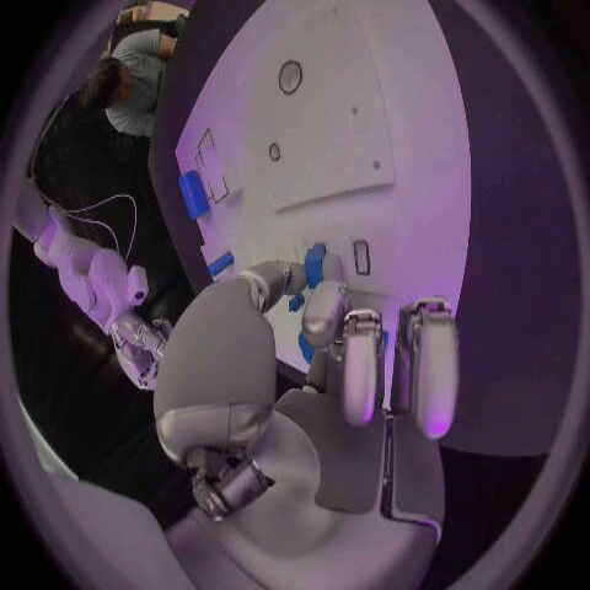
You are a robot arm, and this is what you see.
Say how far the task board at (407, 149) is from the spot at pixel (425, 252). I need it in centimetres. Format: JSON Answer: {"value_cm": 5.8}
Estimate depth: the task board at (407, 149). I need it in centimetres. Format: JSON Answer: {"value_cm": 7.5}
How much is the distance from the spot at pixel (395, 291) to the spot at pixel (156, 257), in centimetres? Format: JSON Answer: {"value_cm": 110.0}
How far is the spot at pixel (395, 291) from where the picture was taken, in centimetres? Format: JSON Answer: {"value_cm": 12.4}
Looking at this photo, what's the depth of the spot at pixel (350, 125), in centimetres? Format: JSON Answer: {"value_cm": 8.3}
